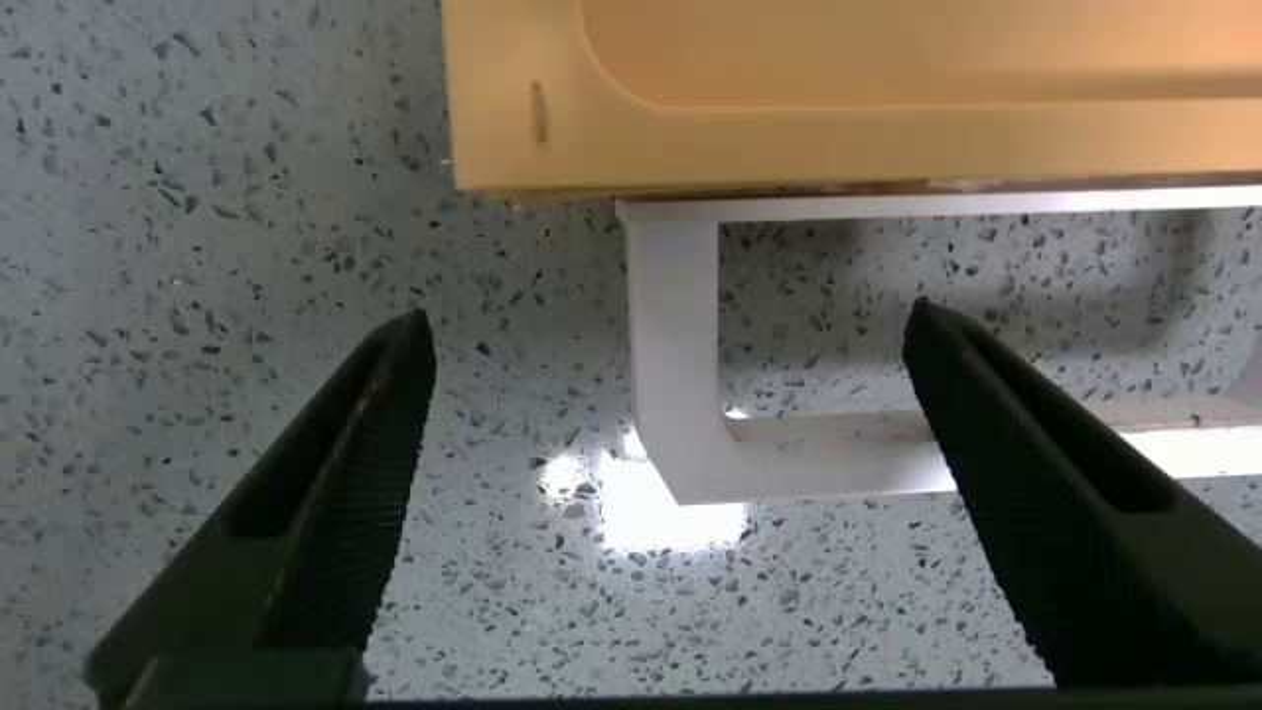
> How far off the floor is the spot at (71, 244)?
The spot at (71, 244) is 0 inches above the floor.
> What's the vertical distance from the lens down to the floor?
The lens's height over the floor is 6 inches.
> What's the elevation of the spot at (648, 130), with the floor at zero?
The spot at (648, 130) is 3 inches above the floor.
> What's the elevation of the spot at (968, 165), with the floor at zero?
The spot at (968, 165) is 3 inches above the floor.
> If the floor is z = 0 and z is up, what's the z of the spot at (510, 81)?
Relative to the floor, the height of the spot at (510, 81) is 3 inches.
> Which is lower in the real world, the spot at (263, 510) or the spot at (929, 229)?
The one that's lower is the spot at (929, 229).
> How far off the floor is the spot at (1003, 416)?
Relative to the floor, the height of the spot at (1003, 416) is 3 inches.
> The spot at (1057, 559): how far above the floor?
The spot at (1057, 559) is 3 inches above the floor.
